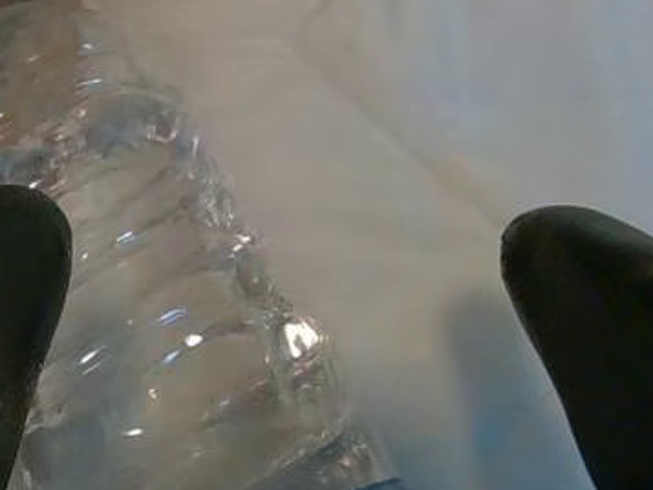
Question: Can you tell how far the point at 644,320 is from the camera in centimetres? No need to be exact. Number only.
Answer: 8

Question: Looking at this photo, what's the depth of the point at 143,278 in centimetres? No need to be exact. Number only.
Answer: 15

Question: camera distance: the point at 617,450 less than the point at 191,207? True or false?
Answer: true

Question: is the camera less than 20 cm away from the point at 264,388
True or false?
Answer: true

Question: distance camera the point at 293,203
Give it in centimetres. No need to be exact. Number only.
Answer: 16

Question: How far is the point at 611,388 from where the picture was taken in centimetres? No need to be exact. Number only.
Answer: 9

